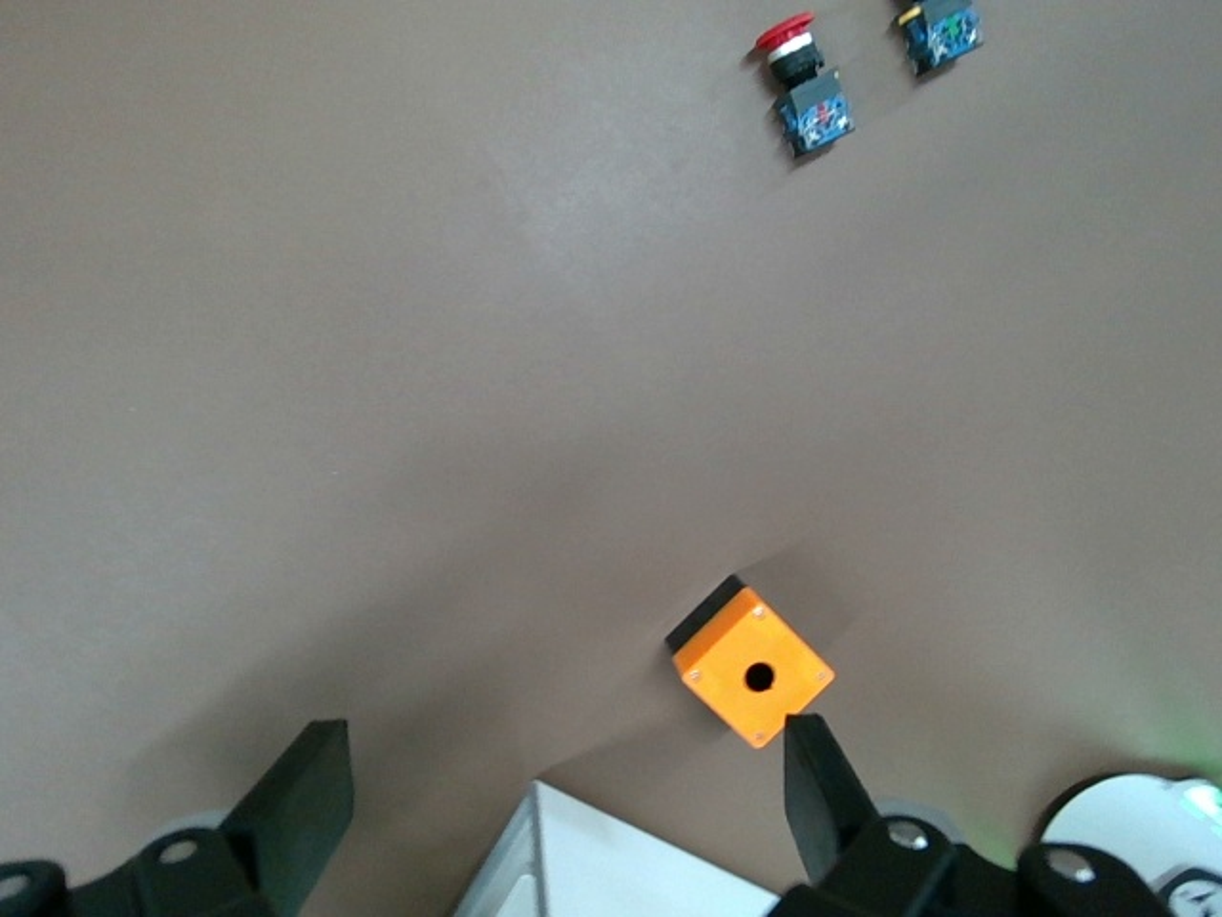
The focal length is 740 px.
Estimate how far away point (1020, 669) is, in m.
0.579
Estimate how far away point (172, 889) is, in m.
0.096
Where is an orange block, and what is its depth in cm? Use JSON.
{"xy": [739, 658], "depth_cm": 48.1}
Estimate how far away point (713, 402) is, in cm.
51.2
